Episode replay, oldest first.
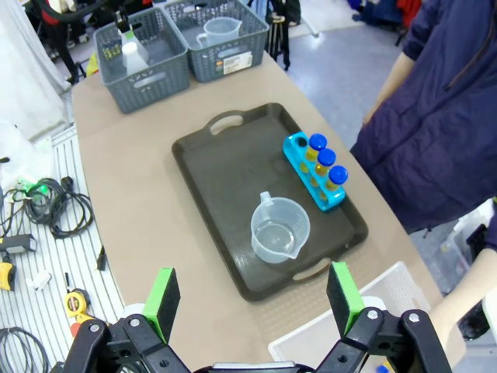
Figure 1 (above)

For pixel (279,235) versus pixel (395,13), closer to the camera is pixel (279,235).
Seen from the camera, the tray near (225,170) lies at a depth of 61 cm.
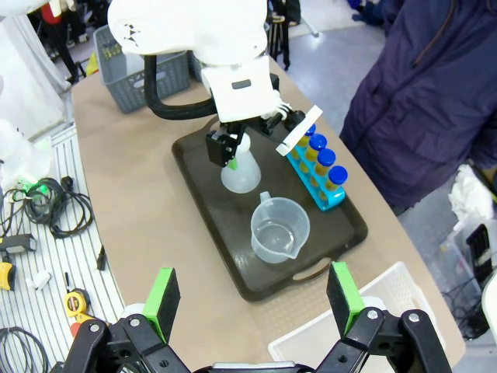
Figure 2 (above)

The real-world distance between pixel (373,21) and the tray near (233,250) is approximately 296 cm.
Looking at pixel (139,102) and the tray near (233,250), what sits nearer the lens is the tray near (233,250).
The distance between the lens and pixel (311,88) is 193 cm.
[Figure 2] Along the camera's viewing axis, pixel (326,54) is 213 cm out.
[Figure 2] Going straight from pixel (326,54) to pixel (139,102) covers 196 cm.
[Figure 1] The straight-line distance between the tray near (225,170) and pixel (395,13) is 271 cm.
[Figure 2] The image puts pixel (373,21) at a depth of 239 cm.
